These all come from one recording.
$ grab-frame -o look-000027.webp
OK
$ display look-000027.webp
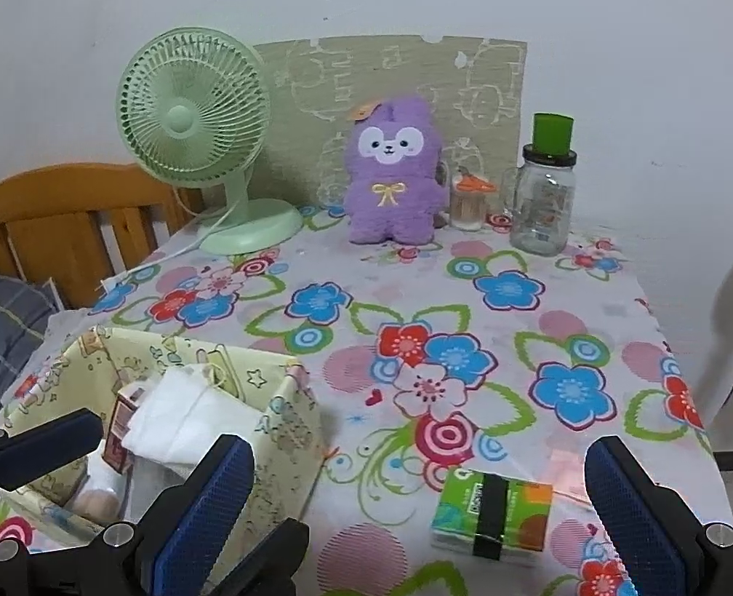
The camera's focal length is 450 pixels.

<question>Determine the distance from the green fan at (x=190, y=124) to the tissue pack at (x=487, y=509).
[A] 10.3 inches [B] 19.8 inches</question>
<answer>B</answer>
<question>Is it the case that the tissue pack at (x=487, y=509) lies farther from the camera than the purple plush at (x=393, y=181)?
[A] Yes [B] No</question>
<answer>B</answer>
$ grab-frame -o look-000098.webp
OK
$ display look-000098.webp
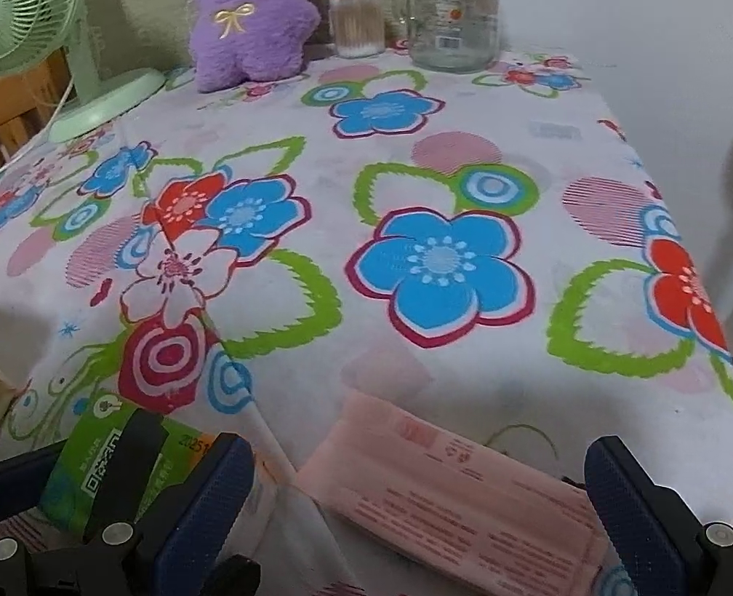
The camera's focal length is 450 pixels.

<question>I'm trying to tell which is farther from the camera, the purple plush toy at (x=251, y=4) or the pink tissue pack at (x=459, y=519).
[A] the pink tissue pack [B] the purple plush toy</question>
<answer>B</answer>
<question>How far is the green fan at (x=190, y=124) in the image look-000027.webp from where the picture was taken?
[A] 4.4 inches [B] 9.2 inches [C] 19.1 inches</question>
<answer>C</answer>
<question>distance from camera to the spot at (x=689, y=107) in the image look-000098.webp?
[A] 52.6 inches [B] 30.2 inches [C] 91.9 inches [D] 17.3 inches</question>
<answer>D</answer>
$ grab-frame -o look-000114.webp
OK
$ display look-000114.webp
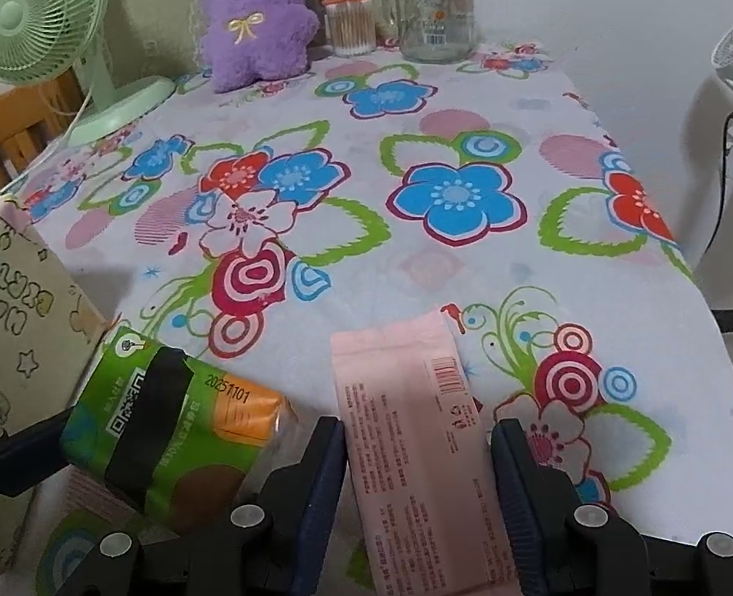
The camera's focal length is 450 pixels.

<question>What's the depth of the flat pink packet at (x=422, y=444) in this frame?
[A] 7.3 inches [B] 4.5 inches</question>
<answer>B</answer>
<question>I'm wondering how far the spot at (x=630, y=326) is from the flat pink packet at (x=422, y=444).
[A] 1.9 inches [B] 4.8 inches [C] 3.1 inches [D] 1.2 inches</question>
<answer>B</answer>
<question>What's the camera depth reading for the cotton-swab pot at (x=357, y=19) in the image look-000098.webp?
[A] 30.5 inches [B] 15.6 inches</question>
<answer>B</answer>
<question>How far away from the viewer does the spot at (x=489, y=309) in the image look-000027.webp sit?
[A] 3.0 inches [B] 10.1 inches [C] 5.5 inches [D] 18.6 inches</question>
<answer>D</answer>
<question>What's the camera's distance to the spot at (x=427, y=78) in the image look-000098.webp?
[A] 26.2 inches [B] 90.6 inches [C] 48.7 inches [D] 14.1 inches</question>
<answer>D</answer>
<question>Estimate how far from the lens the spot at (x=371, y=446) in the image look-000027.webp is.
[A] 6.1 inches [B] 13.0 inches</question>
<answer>B</answer>
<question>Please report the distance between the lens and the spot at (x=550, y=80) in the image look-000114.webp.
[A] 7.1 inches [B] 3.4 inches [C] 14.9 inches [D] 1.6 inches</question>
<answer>C</answer>
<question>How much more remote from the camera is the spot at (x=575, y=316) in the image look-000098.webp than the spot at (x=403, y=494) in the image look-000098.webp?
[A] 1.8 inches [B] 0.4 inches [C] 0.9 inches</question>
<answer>A</answer>
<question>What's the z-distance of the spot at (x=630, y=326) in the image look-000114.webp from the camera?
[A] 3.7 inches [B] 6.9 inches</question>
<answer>B</answer>
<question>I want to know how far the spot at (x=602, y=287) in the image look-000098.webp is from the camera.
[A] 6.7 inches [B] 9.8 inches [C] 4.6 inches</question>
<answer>A</answer>
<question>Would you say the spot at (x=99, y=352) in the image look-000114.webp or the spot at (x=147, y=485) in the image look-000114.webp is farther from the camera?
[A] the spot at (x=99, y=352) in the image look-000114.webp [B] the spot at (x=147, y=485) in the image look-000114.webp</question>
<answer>A</answer>
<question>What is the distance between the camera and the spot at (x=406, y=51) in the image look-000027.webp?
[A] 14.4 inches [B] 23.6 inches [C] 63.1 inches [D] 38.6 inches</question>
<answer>B</answer>
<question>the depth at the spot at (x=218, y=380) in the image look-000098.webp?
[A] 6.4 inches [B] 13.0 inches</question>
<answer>A</answer>
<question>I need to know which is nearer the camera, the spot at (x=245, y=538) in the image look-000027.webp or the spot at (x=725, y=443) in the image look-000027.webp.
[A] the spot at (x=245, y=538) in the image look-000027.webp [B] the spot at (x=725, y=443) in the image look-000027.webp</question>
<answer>A</answer>
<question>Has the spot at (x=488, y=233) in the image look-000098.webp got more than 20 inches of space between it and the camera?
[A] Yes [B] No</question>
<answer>B</answer>
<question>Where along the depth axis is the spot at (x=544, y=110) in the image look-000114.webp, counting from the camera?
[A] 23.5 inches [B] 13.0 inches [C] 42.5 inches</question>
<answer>B</answer>
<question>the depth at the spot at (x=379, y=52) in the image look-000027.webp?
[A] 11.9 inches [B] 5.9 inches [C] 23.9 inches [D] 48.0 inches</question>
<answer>C</answer>
